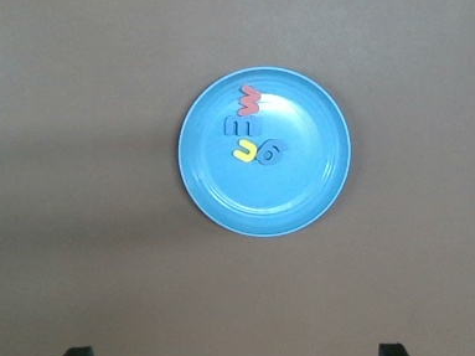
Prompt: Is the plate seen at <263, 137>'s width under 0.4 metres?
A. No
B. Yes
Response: B.

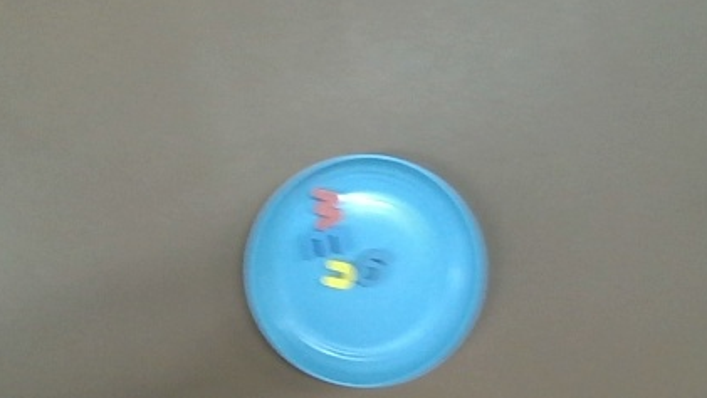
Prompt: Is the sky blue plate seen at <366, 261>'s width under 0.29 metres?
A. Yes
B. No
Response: A.

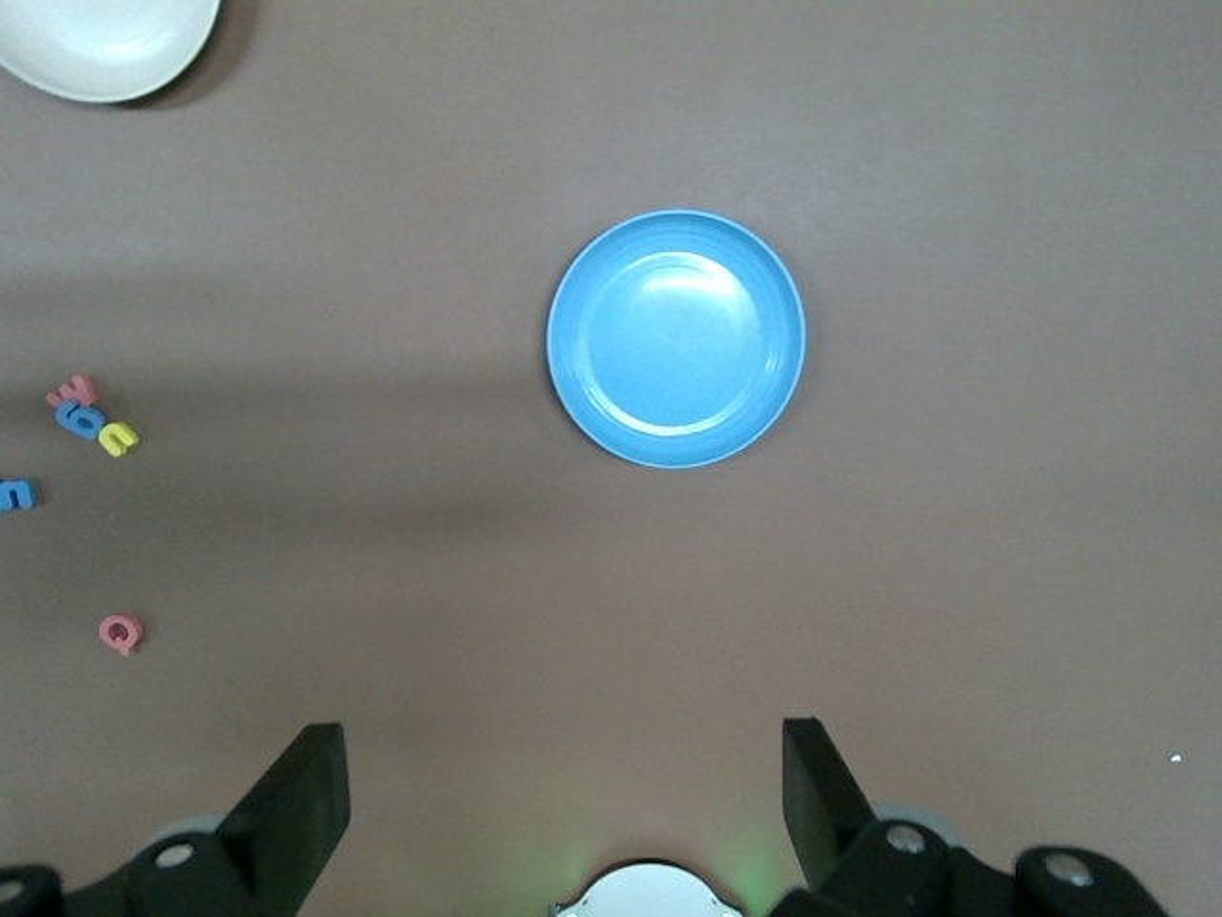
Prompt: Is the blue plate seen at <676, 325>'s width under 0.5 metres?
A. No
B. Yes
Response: B.

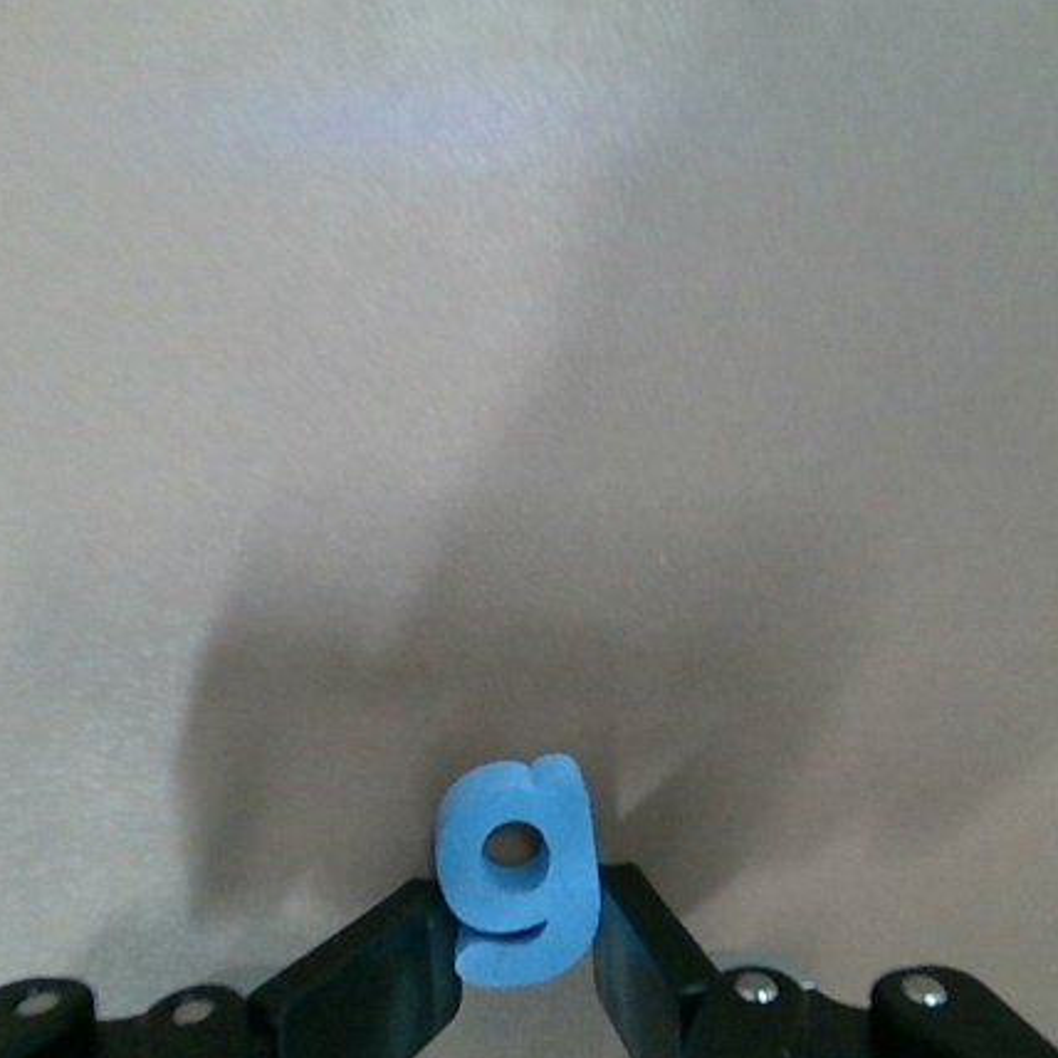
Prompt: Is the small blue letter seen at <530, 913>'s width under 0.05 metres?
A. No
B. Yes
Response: B.

